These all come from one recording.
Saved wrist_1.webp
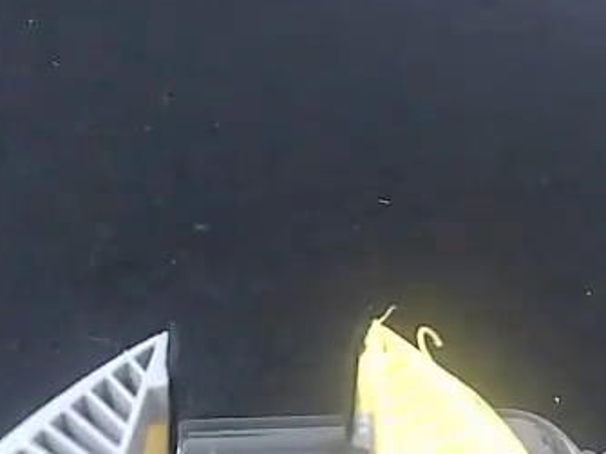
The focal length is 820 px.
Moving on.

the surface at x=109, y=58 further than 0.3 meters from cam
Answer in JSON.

{"result": true}

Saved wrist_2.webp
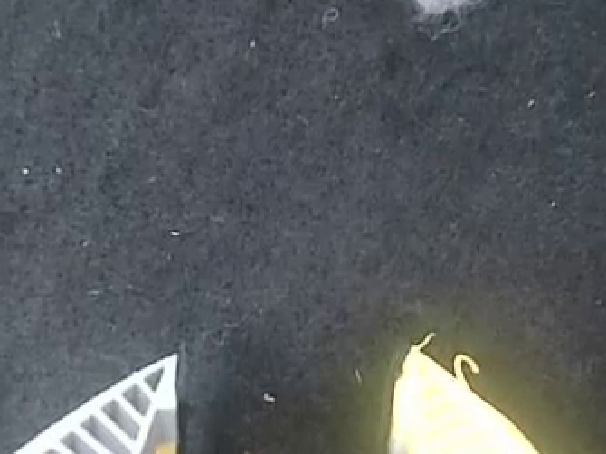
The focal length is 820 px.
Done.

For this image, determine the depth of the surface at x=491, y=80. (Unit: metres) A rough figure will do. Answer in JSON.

{"result_m": 0.16}

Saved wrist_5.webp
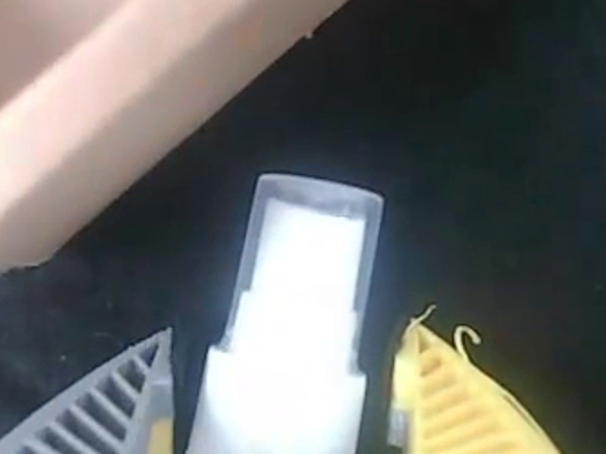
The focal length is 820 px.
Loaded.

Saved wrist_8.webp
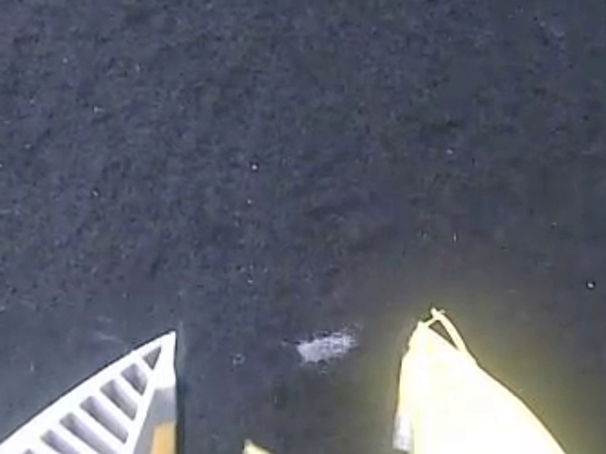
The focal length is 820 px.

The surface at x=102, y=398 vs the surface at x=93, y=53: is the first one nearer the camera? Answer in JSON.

{"result": true}

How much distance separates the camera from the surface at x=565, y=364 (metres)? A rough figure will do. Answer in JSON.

{"result_m": 0.19}

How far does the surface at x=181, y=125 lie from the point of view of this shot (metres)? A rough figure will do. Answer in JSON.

{"result_m": 0.21}

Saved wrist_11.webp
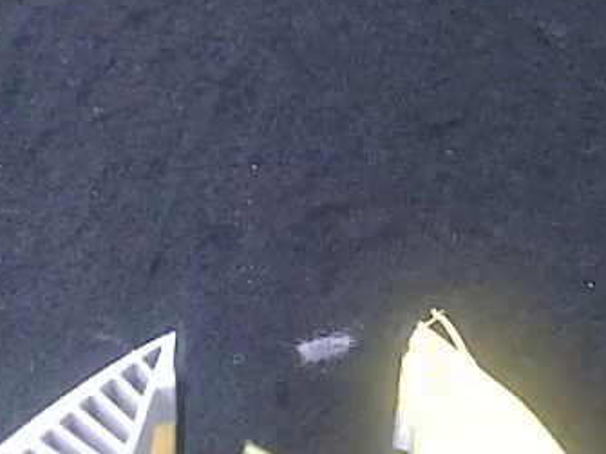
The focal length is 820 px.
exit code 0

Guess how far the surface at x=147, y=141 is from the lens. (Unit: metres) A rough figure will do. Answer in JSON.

{"result_m": 0.21}

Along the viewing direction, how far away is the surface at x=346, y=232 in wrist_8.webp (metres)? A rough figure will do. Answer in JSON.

{"result_m": 0.20}

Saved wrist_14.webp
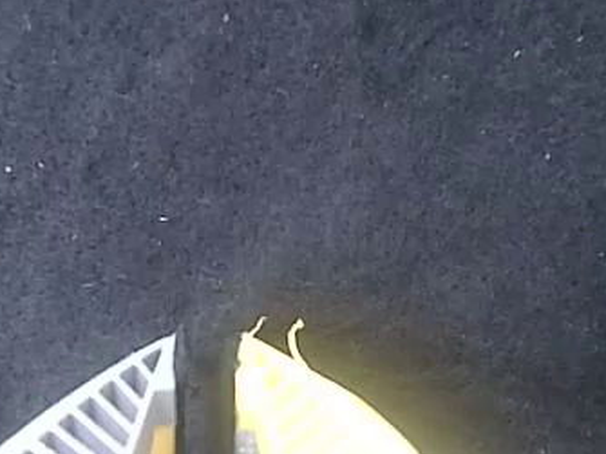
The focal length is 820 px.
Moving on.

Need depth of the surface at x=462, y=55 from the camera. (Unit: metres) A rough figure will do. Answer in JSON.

{"result_m": 0.14}

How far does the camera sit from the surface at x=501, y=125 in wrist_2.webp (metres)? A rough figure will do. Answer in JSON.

{"result_m": 0.16}

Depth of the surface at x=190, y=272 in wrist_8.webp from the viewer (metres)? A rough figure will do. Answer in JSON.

{"result_m": 0.19}

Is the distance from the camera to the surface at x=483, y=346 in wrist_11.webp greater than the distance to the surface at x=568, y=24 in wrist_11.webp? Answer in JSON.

{"result": false}

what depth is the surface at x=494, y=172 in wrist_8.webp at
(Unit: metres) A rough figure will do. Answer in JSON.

{"result_m": 0.22}

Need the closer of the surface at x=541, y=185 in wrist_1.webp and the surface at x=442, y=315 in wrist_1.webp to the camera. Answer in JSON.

{"result": "surface at x=442, y=315 in wrist_1.webp"}

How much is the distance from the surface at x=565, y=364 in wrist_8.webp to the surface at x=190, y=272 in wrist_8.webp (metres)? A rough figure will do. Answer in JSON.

{"result_m": 0.09}

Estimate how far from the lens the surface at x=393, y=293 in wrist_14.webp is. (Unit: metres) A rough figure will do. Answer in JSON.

{"result_m": 0.13}

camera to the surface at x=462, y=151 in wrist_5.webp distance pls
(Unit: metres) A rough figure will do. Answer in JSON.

{"result_m": 0.13}

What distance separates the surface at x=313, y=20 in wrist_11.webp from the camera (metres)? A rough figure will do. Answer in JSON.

{"result_m": 0.23}

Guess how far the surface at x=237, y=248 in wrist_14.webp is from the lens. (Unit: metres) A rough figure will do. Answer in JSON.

{"result_m": 0.13}

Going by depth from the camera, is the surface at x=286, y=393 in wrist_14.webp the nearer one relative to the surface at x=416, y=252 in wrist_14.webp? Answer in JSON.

{"result": true}

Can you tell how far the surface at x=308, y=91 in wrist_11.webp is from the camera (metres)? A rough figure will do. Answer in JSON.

{"result_m": 0.22}

